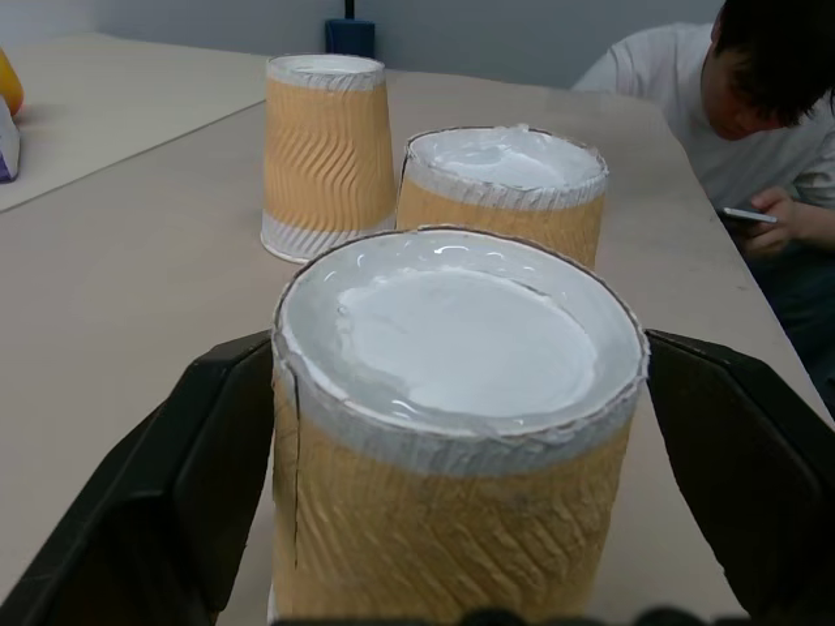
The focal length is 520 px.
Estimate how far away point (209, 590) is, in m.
0.066
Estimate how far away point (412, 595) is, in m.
0.068
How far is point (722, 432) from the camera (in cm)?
7.4
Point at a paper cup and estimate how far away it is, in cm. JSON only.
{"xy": [329, 175], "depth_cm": 22.3}
